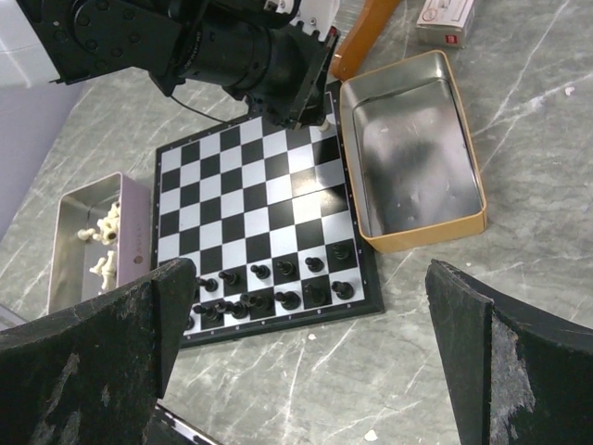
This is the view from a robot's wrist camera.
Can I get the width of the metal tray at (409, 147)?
roughly 12.8 cm
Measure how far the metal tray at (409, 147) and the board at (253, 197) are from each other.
roughly 18.9 cm
